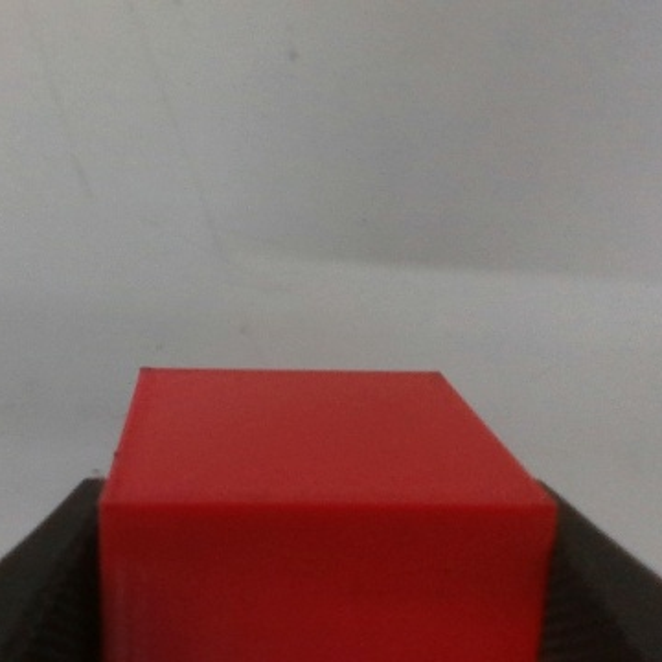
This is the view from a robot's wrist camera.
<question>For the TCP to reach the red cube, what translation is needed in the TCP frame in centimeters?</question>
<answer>Right by 0.2 centimeters, up by 1.5 centimeters and back by 1.6 centimeters.</answer>
